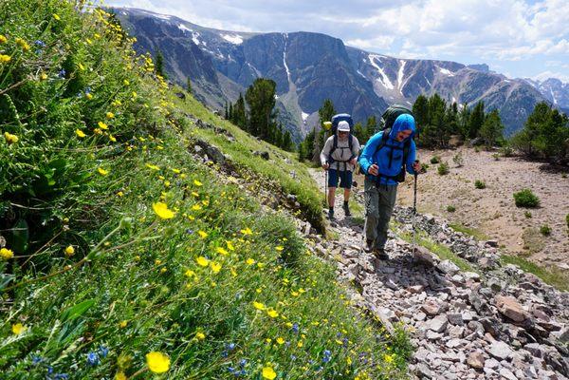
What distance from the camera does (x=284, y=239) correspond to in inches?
189

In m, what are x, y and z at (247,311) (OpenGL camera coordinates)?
(-0.32, -1.02, -2.94)

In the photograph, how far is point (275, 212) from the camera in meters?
6.67

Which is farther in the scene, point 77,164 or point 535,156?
point 535,156

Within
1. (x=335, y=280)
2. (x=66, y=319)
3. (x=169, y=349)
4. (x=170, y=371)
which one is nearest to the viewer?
(x=66, y=319)

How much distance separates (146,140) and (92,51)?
1.53 m

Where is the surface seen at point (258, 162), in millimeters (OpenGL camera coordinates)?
(-884, 916, -11812)

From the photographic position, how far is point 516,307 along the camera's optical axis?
722cm

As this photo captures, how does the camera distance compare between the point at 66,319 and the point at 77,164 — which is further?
the point at 77,164

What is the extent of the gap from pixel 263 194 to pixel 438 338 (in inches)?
184

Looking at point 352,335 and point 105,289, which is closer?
point 105,289

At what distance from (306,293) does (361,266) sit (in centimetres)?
335

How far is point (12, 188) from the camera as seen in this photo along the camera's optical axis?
7.02 ft

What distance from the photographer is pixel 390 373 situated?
4.09 meters

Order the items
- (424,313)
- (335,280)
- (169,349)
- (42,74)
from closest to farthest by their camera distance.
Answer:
(169,349) → (42,74) → (335,280) → (424,313)

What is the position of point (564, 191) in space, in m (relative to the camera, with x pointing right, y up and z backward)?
(25.01, -0.13, -31.09)

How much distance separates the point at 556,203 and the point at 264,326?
34.6 m

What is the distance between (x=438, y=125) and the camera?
5694cm

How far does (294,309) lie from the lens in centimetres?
355

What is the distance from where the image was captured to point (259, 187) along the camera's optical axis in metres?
8.98

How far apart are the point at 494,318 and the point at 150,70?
8.31m

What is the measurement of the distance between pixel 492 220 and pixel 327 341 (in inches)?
1164

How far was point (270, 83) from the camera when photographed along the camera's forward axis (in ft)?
236
